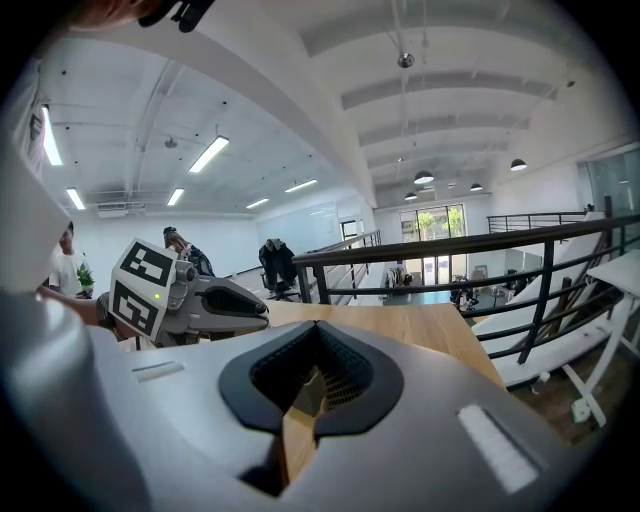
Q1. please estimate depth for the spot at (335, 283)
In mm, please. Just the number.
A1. 1464

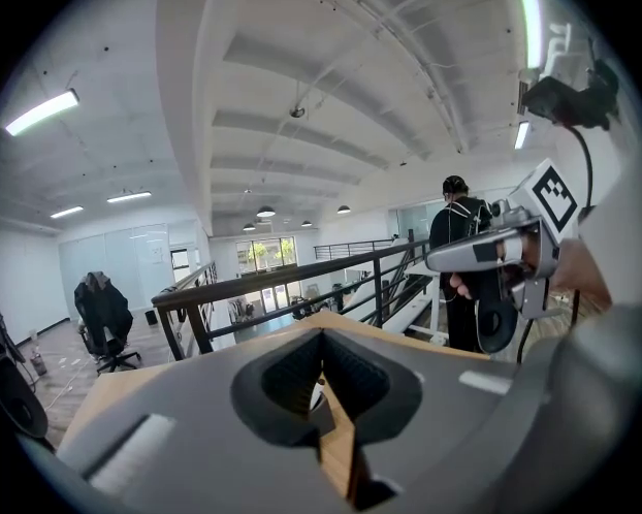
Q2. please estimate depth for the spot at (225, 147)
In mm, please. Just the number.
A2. 2791

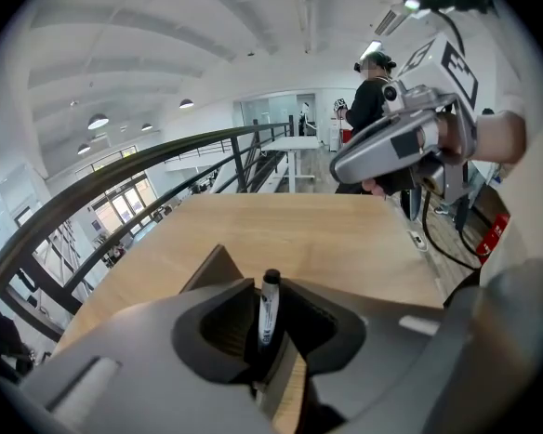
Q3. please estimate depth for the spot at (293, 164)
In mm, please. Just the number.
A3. 1433

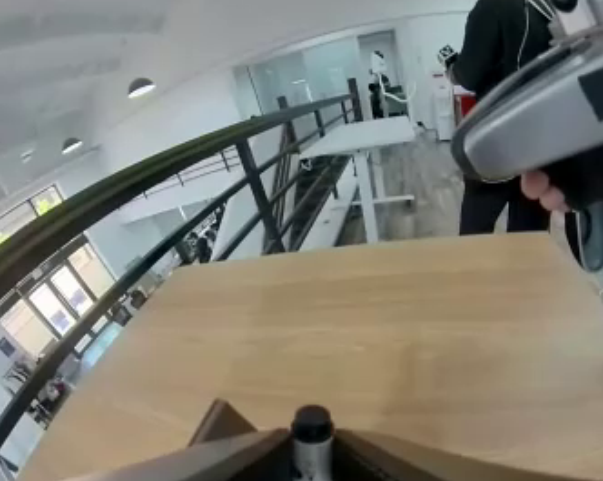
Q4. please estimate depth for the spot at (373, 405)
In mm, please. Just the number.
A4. 218

